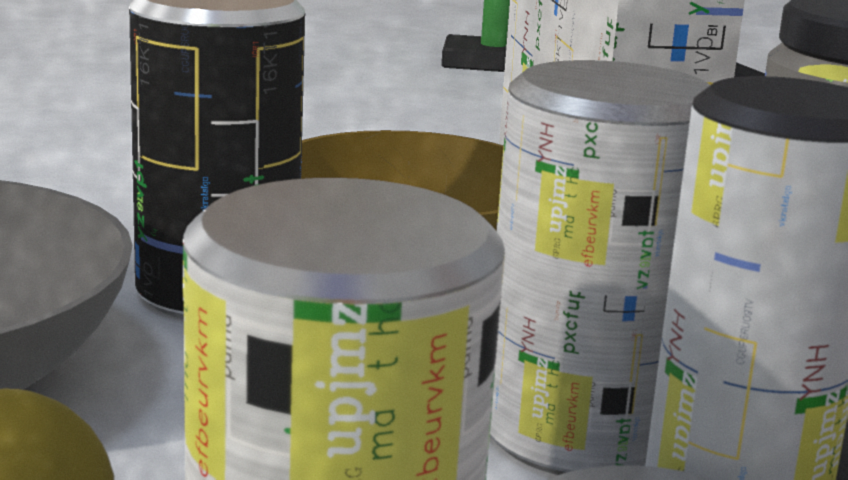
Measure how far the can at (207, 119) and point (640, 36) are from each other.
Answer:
That's roughly 18.5 cm.
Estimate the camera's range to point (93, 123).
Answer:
Depth: 76.9 cm.
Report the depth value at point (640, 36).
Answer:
54.5 cm.
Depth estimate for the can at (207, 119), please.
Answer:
It's about 48.2 cm away.
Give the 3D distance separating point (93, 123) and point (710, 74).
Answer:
My estimate is 38.0 cm.
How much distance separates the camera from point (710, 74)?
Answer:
It's roughly 55.6 cm from the lens.
